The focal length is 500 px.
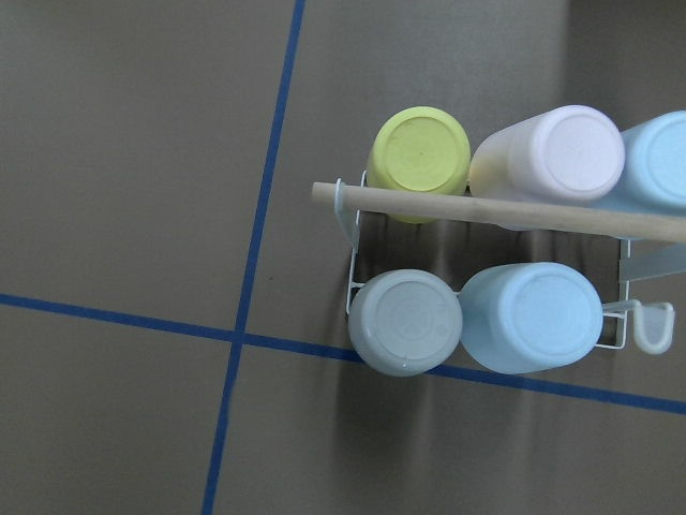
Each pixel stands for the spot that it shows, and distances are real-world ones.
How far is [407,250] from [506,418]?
164 millimetres

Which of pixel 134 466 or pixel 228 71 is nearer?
pixel 134 466

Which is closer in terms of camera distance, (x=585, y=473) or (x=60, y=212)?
(x=585, y=473)

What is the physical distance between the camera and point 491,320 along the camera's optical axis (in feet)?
0.926

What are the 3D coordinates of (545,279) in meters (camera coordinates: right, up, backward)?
(0.111, -0.013, -0.274)

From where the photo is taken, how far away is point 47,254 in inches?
18.78

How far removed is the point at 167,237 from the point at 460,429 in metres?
0.314

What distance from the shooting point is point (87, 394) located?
0.454m

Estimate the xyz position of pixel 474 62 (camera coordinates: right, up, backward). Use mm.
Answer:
(121, 180, -461)

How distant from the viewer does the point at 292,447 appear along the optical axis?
429mm

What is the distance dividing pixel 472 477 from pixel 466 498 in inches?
0.67

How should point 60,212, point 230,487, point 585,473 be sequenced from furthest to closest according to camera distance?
1. point 60,212
2. point 230,487
3. point 585,473

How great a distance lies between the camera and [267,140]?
0.471 meters

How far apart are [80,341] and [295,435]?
0.219 m

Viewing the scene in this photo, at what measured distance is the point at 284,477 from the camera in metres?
0.426

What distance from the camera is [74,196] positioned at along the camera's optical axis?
48.2 cm

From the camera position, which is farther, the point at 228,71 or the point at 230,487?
the point at 228,71

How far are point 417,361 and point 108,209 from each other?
1.148 feet

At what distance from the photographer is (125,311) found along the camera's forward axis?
0.461m

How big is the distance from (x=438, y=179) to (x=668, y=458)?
31.4 cm

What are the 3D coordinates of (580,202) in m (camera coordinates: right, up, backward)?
(0.135, 0.031, -0.284)

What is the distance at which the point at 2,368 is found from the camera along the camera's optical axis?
46.6cm

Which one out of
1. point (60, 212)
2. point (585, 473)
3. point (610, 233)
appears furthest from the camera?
point (60, 212)
